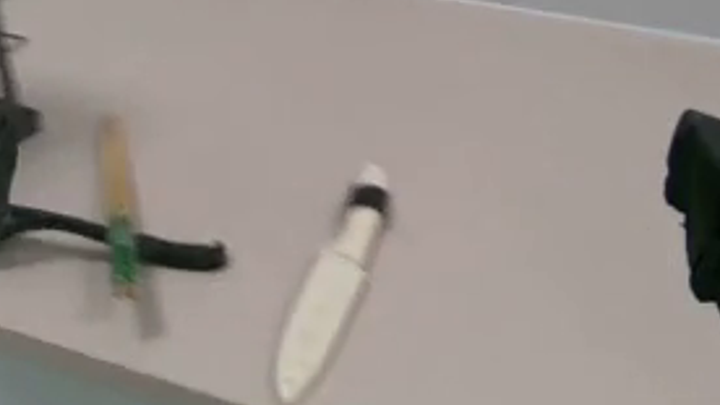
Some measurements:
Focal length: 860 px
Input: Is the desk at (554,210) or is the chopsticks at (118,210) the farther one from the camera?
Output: desk
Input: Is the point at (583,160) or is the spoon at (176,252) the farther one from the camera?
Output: point at (583,160)
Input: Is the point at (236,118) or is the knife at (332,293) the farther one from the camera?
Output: point at (236,118)
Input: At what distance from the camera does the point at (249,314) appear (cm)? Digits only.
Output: 43.4
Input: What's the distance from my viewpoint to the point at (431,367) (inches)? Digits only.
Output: 16.5
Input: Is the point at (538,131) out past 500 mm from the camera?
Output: Yes
